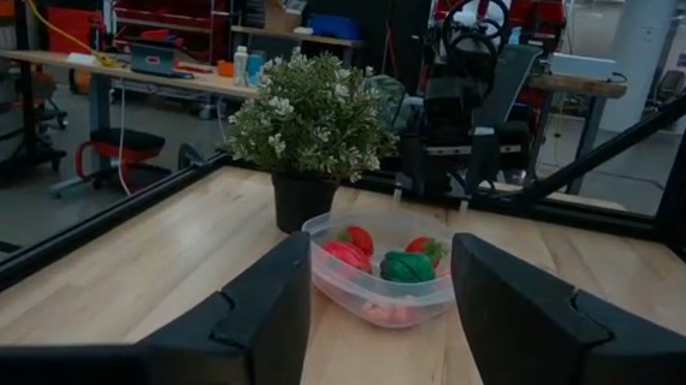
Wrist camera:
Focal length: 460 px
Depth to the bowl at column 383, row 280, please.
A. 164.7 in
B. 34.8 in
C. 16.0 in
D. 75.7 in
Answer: C
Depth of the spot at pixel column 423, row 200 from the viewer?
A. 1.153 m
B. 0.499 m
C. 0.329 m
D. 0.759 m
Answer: D
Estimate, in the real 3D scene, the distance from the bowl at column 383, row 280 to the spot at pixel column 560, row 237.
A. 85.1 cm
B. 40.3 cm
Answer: B
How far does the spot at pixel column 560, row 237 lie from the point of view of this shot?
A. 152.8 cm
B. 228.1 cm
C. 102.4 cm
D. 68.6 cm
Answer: D
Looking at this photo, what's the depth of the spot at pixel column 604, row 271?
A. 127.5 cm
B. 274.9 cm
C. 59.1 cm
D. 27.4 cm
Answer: C
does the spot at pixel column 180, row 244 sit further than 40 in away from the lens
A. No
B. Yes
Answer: A
